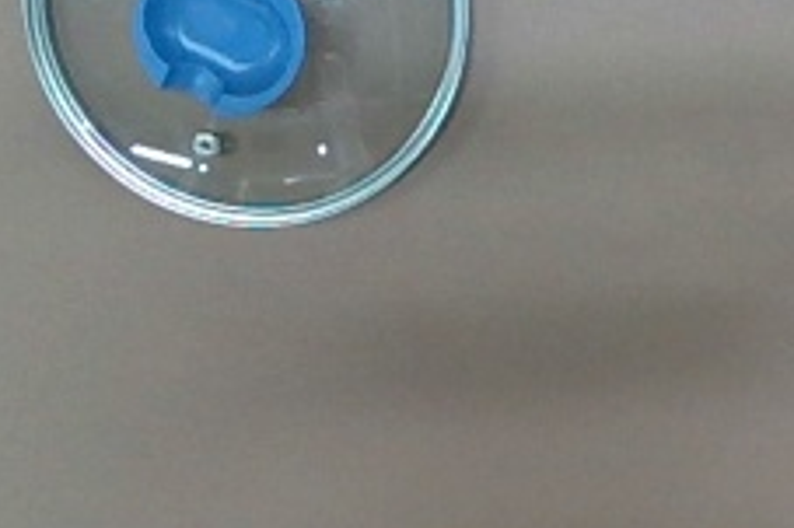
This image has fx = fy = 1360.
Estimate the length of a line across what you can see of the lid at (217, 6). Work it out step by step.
True span ≈ 17.0 cm
Endpoints: (26, 6), (466, 6)
Apparent span = 466 − 26 = 440 px
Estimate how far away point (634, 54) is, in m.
0.535
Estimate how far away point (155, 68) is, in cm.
48.0
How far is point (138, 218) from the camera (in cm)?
54.8
